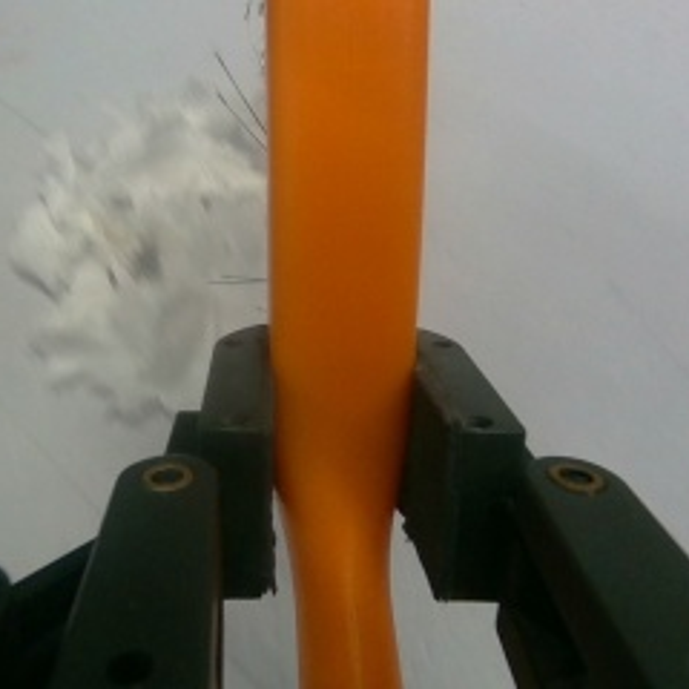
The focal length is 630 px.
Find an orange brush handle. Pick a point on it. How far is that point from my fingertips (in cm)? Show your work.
Where the fingertips would meet: pixel (326, 391), depth ≈ 11.2 cm
Orange brush handle: pixel (348, 44), depth ≈ 7.9 cm
Ahead = object depth − fingertip depth = 7.9 − 11.2 = -3.3 cm
Right of the fingertips ≈ 0.0 cm
Down from the fingertips ≈ -4.7 cm
Straight-line distance = √(ahead² + right² + down²) = √((-3.3)² + 0.0² + (-4.7)²) = 5.7 cm
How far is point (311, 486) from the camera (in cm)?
9.2
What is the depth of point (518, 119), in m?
0.258
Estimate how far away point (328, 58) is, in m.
0.080
